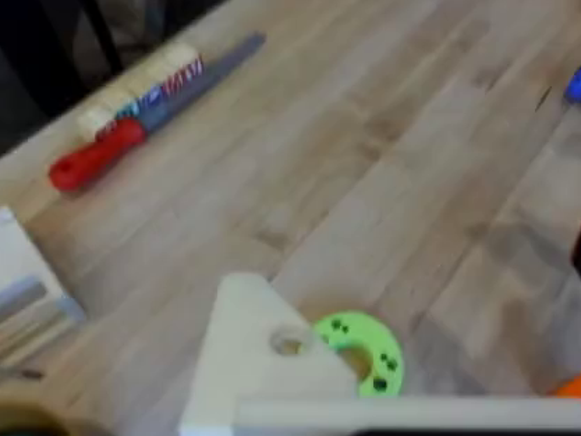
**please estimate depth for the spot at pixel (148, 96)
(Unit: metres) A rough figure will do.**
0.58 metres

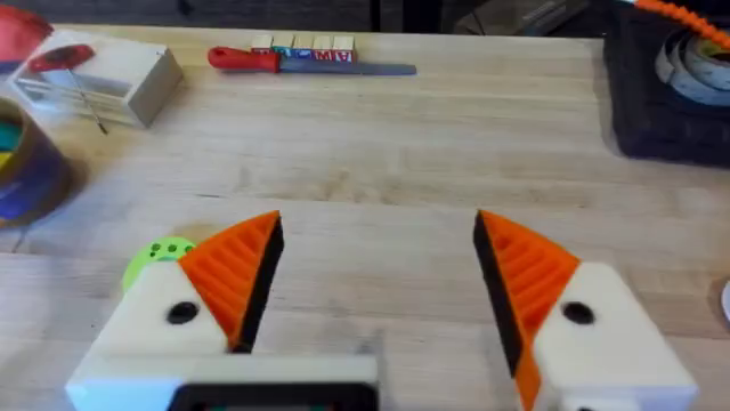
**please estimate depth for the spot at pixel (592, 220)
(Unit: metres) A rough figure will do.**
0.49 metres

